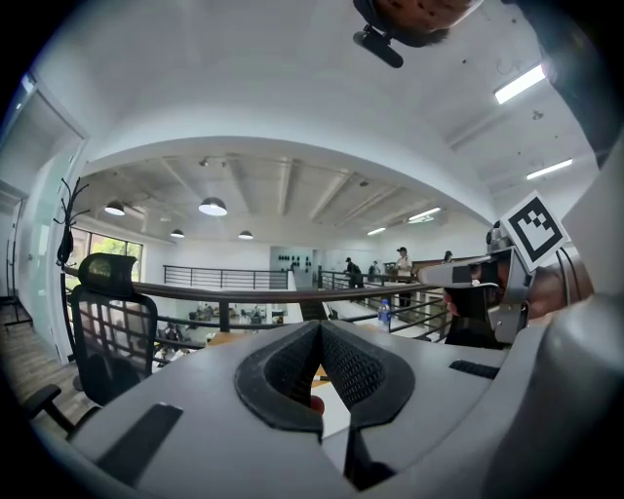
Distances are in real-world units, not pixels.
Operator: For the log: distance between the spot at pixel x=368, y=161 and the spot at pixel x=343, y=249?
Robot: 5.68 metres
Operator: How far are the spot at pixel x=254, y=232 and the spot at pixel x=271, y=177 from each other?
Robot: 2.73 metres
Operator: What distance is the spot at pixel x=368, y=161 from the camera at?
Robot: 1.23 metres
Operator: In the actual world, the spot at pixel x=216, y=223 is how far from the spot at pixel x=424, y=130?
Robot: 7.13 metres
